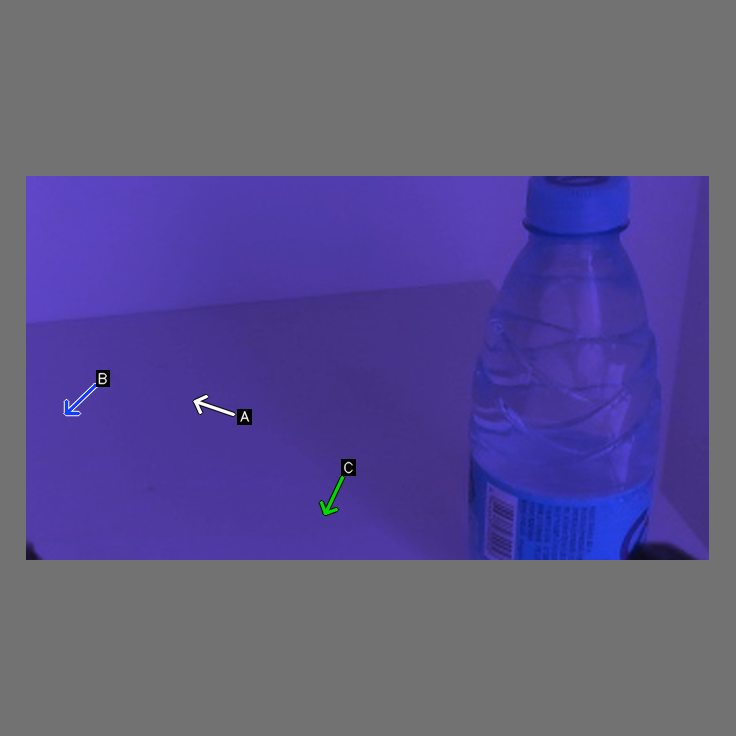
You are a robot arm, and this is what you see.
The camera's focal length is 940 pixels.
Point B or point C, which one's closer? point C
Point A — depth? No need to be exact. 0.52 metres
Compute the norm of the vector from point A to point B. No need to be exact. 0.07 metres
